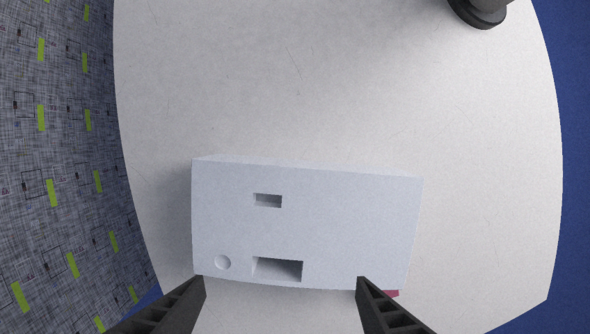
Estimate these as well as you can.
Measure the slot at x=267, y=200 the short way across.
0.4 inches

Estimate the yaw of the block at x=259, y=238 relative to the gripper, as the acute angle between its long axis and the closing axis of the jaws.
5°

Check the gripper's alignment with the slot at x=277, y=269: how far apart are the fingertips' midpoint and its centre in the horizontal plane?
1.1 inches

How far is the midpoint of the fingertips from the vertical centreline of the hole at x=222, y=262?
2.3 inches

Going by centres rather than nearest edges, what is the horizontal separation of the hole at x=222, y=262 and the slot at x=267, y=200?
2.6 inches

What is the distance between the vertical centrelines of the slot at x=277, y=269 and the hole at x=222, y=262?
1.8 inches

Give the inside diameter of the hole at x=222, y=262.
0.6 inches

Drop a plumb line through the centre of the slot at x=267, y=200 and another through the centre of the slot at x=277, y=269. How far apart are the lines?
2.3 inches

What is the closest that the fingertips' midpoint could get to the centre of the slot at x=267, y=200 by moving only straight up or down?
1.3 inches

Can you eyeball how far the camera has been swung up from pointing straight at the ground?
6°

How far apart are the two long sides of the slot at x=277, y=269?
0.8 inches

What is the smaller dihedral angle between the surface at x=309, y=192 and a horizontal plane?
0°

